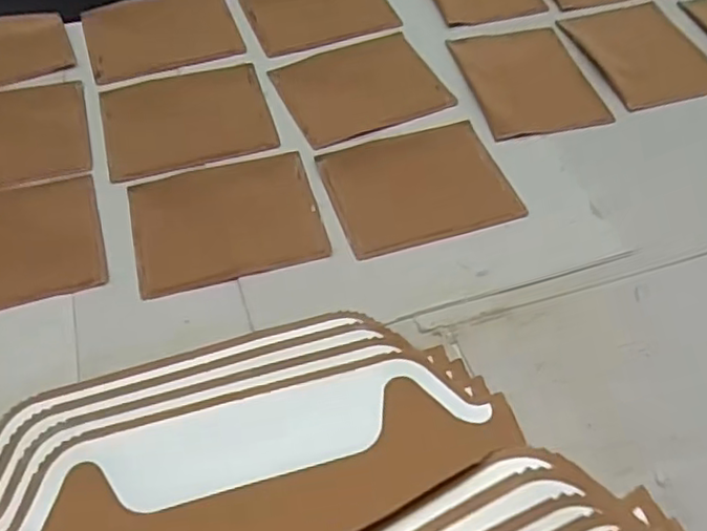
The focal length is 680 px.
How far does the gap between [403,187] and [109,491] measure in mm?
388

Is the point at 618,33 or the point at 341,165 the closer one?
the point at 341,165

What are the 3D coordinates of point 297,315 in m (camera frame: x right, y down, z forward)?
(-0.051, 0.045, 0.612)

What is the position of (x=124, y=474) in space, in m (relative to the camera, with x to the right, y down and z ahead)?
(-0.174, 0.158, 0.512)

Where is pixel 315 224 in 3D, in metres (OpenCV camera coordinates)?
(-0.038, -0.041, 0.675)

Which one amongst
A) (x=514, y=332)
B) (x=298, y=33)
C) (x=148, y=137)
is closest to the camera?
(x=514, y=332)

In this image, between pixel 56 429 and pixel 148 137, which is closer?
pixel 56 429

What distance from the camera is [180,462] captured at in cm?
51.8

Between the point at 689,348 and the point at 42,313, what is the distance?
22.60 inches

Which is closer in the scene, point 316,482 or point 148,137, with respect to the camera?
point 316,482

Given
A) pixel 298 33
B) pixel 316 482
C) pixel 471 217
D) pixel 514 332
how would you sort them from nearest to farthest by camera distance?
pixel 316 482, pixel 514 332, pixel 471 217, pixel 298 33

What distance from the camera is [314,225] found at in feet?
2.211

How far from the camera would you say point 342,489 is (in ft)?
1.723

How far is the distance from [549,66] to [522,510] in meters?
0.626

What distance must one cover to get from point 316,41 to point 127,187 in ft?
1.055

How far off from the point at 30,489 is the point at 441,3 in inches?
29.44

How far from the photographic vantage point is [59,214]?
678mm

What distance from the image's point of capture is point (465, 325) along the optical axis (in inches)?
23.73

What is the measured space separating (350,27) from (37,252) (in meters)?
0.483

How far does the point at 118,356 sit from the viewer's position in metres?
0.582

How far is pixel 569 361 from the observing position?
1.874 ft

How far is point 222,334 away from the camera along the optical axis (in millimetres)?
597

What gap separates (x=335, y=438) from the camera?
537 mm
